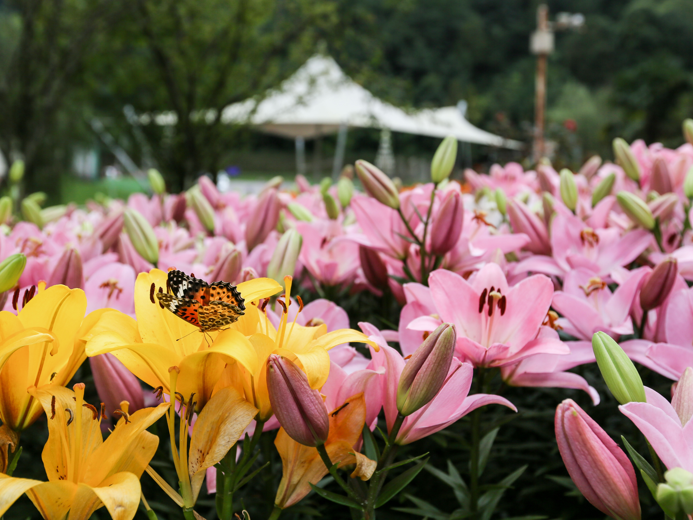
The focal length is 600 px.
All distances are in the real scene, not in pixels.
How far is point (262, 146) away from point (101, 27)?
27.8m

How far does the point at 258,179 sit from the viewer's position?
72.7 ft

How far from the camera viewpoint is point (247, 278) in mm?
652

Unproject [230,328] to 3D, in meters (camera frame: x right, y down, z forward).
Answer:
(-0.08, 0.05, 0.42)

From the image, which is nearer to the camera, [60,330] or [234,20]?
[60,330]

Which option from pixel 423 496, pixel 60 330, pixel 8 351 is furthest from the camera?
pixel 423 496

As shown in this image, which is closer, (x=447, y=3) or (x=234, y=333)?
(x=234, y=333)

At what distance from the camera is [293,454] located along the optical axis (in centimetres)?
45

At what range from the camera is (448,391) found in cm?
47

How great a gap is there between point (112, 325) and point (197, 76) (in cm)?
584

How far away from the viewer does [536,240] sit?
88 cm

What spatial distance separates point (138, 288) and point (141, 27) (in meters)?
5.74

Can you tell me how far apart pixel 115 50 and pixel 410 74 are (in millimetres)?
28442

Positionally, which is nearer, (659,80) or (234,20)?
(234,20)

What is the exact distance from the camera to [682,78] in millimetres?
15091

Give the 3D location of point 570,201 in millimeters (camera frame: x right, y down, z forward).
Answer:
(389, -101, 1040)

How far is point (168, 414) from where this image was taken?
1.40 ft

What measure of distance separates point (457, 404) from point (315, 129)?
1123 centimetres

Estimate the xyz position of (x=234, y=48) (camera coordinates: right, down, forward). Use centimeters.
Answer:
(-110, -207, 592)

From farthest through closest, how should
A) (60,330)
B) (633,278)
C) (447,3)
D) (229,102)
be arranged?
(447,3) > (229,102) > (633,278) > (60,330)

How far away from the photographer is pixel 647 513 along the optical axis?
720mm

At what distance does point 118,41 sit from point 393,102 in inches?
119

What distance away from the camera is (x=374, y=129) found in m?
9.77
